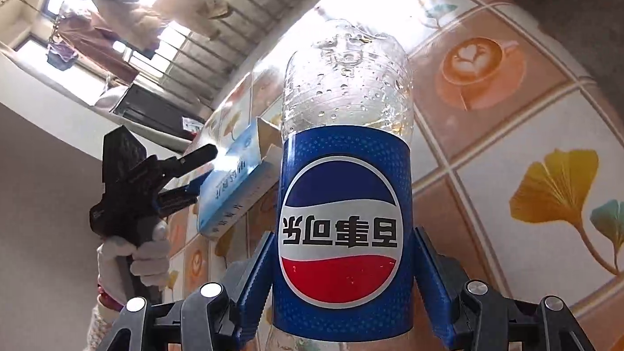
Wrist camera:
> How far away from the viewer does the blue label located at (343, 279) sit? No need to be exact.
~8 centimetres
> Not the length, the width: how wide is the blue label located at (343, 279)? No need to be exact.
~5 centimetres
